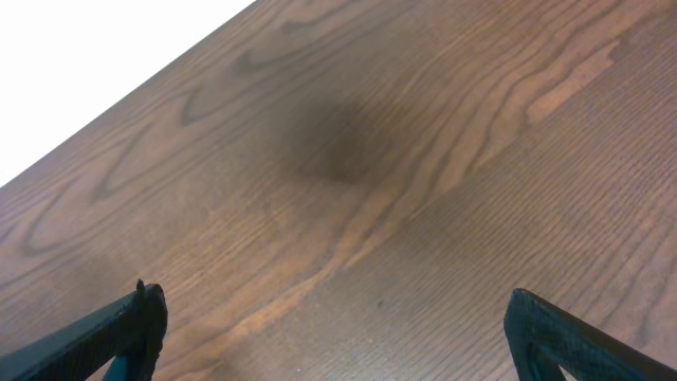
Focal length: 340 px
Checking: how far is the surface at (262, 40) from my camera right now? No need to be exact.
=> 428 mm.
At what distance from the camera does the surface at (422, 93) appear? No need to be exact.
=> 358 mm.
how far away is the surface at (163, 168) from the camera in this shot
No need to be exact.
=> 396 mm.
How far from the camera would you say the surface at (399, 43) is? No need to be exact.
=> 385 mm.
